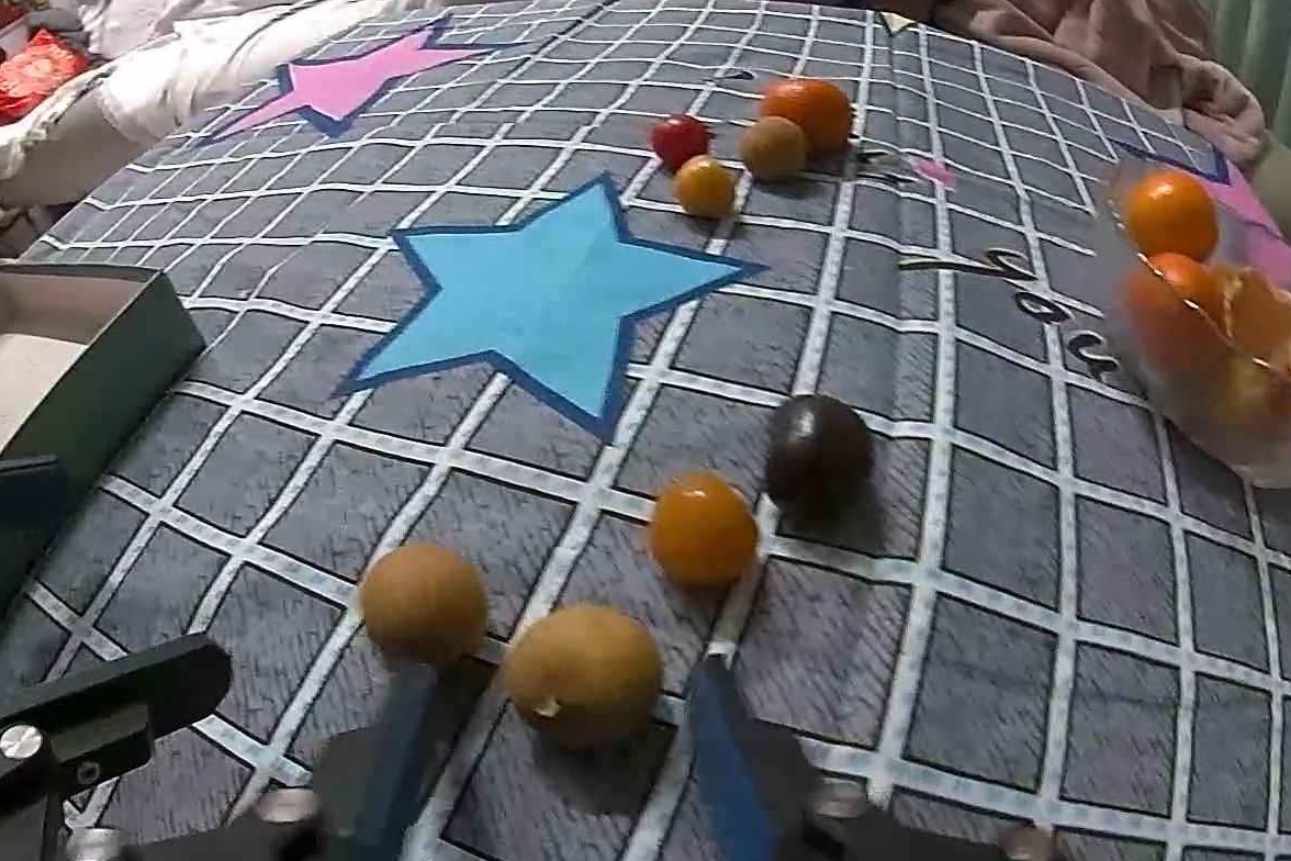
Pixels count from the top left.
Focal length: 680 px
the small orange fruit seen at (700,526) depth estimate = 0.127 metres
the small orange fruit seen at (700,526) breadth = 0.021 metres
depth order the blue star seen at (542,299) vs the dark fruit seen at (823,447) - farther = The blue star
